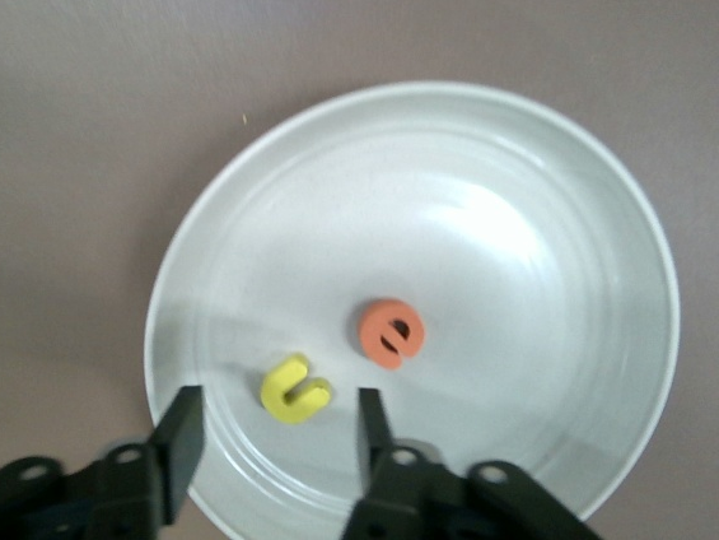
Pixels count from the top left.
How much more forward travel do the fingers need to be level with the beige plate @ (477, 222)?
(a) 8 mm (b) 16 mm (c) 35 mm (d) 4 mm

c

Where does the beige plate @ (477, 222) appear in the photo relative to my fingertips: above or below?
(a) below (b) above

b

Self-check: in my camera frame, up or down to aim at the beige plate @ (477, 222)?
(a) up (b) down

a

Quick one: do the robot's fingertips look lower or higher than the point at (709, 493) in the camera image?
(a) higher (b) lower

a

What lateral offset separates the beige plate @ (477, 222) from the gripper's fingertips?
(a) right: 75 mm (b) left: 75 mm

a

